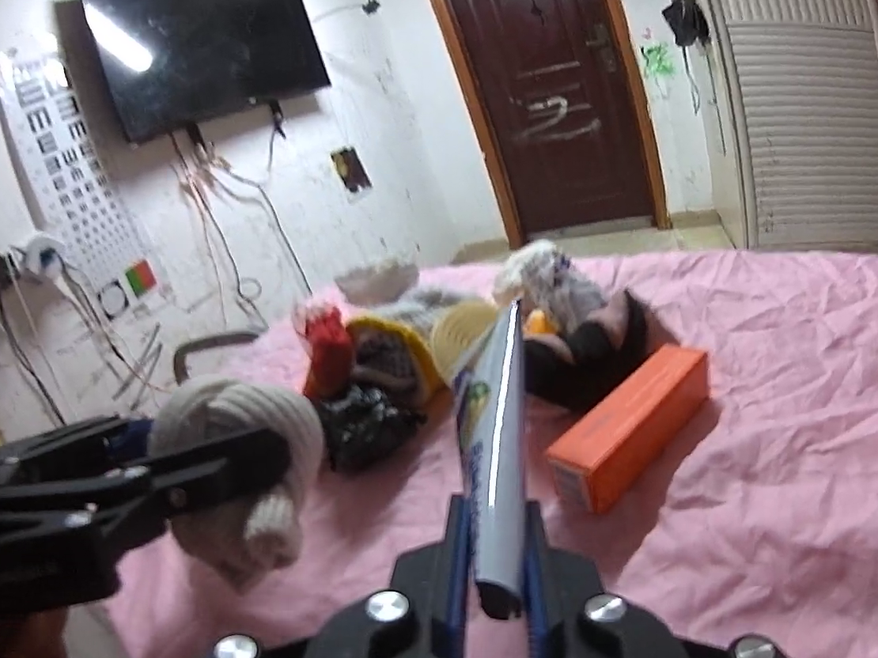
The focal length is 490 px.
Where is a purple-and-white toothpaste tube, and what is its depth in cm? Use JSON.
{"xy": [496, 440], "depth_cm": 11.8}
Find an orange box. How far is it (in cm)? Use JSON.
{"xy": [630, 425], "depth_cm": 17.8}
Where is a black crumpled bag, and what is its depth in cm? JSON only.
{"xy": [365, 429], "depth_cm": 21.4}
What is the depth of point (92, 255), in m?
0.75
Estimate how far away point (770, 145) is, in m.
1.47
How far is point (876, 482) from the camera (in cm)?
13.5
